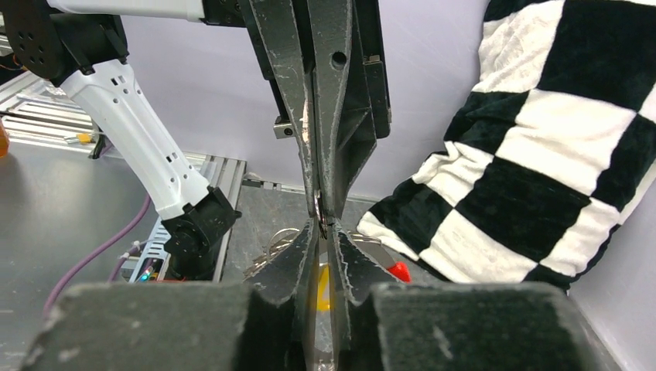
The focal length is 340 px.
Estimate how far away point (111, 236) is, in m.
0.540
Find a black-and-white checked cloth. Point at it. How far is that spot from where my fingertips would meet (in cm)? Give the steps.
Where the fingertips would meet: pixel (322, 224), depth ~ 15.0 cm
Black-and-white checked cloth: pixel (509, 210), depth ~ 55.3 cm
Ahead = object depth - fingertip depth = 55.3 - 15.0 = 40.3 cm
Right of the fingertips ~ 30.6 cm
Down from the fingertips ~ 2.3 cm
Straight-line distance = sqrt(ahead**2 + right**2 + down**2) = sqrt(40.3**2 + 30.6**2 + 2.3**2) = 50.7 cm
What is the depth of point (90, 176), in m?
0.629
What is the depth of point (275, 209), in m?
0.687
